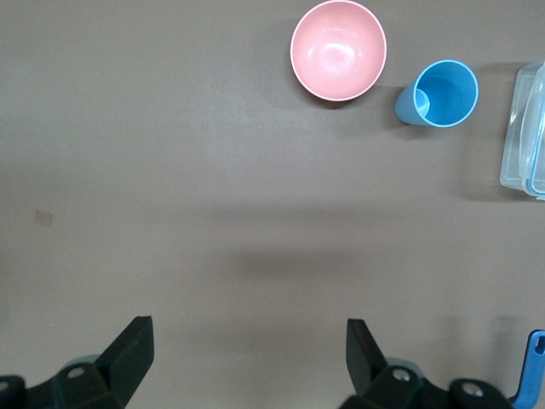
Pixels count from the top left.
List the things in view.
Pink bowl, blue cup, clear container, blue handle, black gripper fingers
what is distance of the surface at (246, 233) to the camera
554 millimeters
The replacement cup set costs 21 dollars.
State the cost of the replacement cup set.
21 dollars
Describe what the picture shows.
A pink bowl, a blue cup and a clear plastic container sit on a grey surface, with black gripper fingers and part of a blue handle at the bottom.
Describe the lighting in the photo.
Soft and fairly dim, with gentle shadows
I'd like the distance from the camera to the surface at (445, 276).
564 millimeters
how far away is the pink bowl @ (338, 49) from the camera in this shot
498 millimeters
